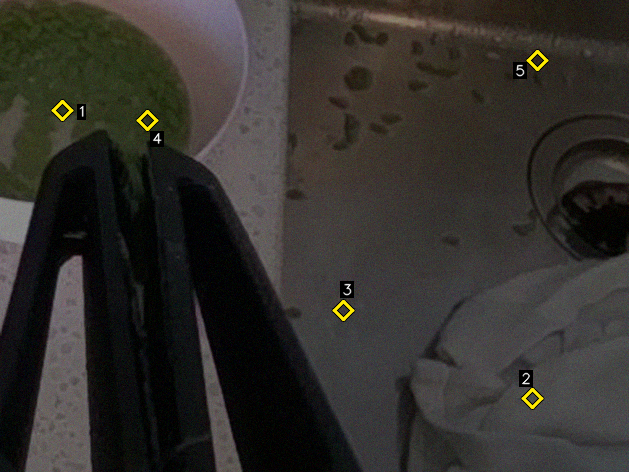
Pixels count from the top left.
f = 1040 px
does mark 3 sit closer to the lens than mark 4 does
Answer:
no
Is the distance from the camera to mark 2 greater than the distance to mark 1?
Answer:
yes
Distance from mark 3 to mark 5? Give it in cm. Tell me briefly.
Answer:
Just about 21.8 centimetres.
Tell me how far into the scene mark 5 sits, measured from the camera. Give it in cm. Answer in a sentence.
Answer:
It's roughly 69.9 centimetres from the lens.
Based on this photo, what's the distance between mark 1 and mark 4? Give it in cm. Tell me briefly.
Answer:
Around 2.8 centimetres.
